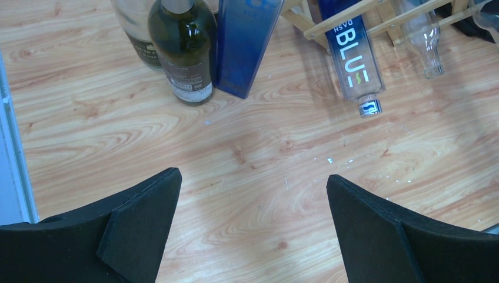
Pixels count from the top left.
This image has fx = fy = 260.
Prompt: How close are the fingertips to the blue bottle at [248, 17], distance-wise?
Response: approx 18 centimeters

